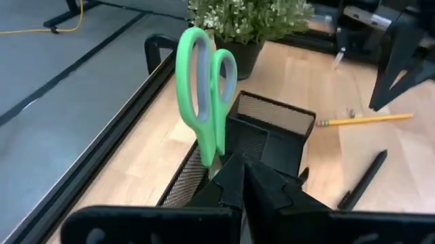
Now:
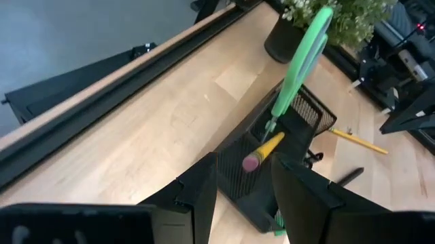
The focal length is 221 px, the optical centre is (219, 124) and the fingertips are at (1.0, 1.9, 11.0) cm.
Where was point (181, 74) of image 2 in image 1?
[130, 149]
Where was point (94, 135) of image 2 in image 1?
out of view
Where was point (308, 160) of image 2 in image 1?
[300, 179]
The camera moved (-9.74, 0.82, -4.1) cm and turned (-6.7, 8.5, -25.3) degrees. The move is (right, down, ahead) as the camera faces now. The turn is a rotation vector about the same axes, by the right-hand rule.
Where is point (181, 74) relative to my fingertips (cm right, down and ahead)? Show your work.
In image 1: (130, 149)
Lens distortion: small
Corrected for the turn = (130, 149) rotated by (6.7, -8.5, 25.3) degrees = (93, 74)
Disparity in x = 93 - 181 = -88 px
Pixels from centre = 93 - 219 = -126 px
Depth = (focal length * move right - pixels from centre * move ahead) / disparity = (221 * (-9.74) - (-126) * (-4.1)) / (-88) = (-2152.54 - 516.6) / (-88) = -2669.14 / (-88) = 30.3 cm
Right of the camera = (x - centre x) * depth / focal length = (181 - 219) * 30.3 / 221 = -5.2 cm
Down from the camera = (y - centre y) * depth / focal length = (74 - 124) * 30.3 / 221 = -6.9 cm
Offset = (right, down, depth) - fingertips = (-5.2, -6.9, 30.3) - (1.0, 1.9, 11.0) = (-6.2, -8.8, 19.3) cm
Between the fingers? no
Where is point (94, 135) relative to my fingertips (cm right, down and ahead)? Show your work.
In image 1: out of view, so can't triangulate
Estimated depth: about 21.0 cm
Right of the camera: about -12.1 cm
Down from the camera: about 1.0 cm
Offset = (right, down, depth) - fingertips = (-12.1, 1.0, 21.0) - (1.0, 1.9, 11.0) = (-13.1, -0.9, 10.0) cm
Between the fingers? no
